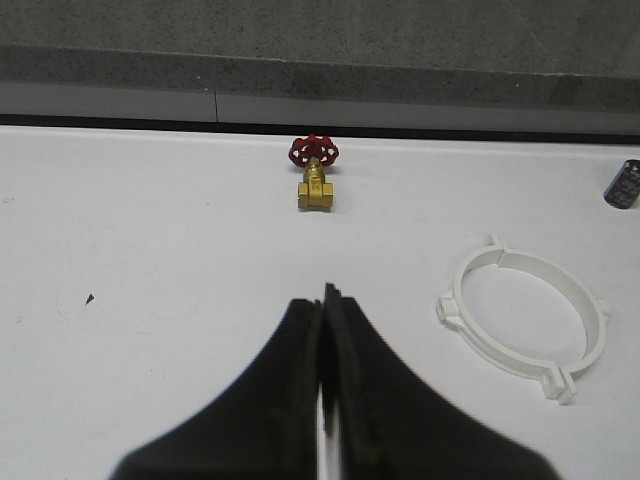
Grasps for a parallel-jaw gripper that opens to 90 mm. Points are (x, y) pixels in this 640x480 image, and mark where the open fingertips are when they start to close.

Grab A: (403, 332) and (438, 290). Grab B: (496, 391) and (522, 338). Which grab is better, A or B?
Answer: B

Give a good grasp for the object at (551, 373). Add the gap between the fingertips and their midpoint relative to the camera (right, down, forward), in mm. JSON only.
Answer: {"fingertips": [[572, 343], [609, 367]], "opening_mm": 30, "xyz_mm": [216, 110, 396]}

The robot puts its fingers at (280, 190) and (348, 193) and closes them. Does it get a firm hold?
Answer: Yes

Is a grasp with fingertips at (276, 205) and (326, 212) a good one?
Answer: No

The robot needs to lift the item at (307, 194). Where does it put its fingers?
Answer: [[294, 176], [335, 182]]

